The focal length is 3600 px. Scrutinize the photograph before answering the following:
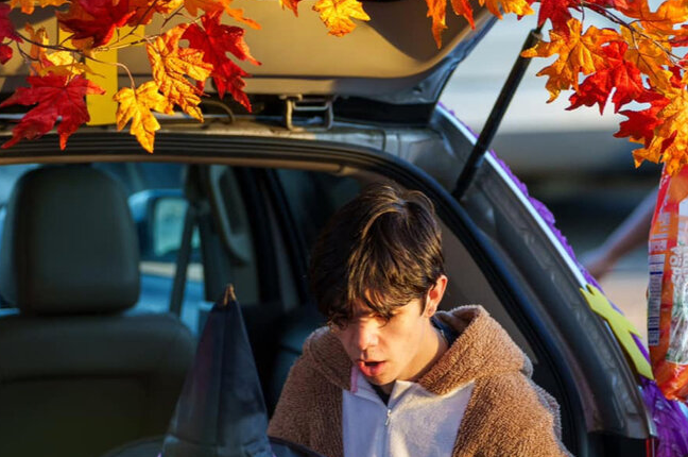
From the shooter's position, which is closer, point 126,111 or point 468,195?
point 126,111

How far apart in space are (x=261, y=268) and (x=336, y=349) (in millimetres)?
2298

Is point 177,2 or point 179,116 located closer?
point 177,2

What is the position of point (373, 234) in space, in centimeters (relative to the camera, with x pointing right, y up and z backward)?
(5, -1, -628)

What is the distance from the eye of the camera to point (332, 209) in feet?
28.1

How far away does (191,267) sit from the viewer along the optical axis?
990 cm

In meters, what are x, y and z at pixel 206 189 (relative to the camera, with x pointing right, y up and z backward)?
(-0.36, 0.10, -9.41)

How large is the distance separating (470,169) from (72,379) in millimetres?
1189

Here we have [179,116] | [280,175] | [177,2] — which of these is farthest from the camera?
[280,175]

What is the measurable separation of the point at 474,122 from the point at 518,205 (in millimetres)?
7891

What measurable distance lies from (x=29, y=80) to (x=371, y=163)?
1.15 metres

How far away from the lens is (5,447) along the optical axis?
26.8 ft

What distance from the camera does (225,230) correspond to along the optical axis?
9.41m

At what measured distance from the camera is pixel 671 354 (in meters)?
6.45

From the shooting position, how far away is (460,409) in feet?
21.4

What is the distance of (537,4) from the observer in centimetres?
668

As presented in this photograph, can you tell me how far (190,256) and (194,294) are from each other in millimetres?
221

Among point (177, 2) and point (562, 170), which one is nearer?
point (177, 2)

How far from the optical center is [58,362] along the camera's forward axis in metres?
8.17

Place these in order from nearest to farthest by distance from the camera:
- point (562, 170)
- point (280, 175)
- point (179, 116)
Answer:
point (179, 116) < point (280, 175) < point (562, 170)

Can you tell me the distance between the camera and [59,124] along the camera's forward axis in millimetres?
6431

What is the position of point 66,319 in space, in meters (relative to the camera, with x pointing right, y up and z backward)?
(-0.63, -0.21, -8.20)

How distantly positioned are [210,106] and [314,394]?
0.74m
